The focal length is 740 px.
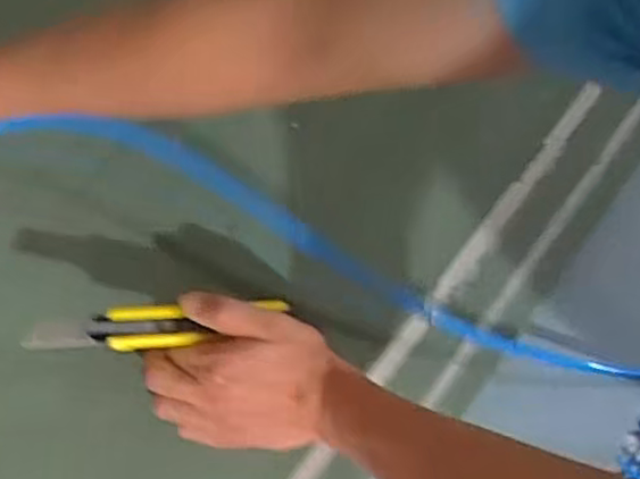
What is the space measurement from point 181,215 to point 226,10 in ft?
0.72

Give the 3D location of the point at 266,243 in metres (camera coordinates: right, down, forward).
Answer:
(-0.042, 0.003, 0.569)

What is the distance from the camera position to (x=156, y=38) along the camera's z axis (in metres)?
0.40

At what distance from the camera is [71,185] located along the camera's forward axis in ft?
1.77

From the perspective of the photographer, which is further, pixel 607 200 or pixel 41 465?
pixel 607 200

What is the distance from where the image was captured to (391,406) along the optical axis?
0.49m

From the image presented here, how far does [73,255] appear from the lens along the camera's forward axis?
0.56 m

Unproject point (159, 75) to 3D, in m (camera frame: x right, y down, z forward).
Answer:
(-0.091, -0.094, 0.408)

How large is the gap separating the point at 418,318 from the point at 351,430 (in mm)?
132

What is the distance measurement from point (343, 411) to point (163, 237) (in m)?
0.19

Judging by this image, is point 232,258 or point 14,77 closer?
point 14,77

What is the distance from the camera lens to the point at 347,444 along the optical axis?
0.49 metres

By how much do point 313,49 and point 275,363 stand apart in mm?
218

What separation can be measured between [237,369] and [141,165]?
0.17m

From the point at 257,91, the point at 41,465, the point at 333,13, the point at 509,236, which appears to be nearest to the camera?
the point at 333,13

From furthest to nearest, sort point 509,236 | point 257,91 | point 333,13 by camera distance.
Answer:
point 509,236 > point 257,91 > point 333,13

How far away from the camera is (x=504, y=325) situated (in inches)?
24.12

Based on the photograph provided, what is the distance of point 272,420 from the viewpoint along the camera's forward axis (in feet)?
1.70

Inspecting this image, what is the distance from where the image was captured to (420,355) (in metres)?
0.59

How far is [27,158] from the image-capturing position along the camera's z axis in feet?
1.71

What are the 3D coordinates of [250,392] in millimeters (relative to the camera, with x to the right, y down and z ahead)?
(-48, 102, 506)

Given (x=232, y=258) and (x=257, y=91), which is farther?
(x=232, y=258)

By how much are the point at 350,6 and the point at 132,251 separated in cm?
28.4
